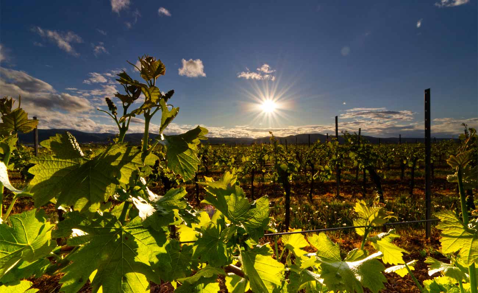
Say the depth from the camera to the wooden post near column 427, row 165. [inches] approximately 127 inches
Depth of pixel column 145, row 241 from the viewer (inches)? approximately 33 inches
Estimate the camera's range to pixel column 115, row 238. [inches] approximately 33 inches
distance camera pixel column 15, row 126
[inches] approximately 34 inches
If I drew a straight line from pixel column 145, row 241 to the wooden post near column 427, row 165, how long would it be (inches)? approximately 137 inches
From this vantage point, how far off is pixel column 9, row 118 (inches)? approximately 34 inches
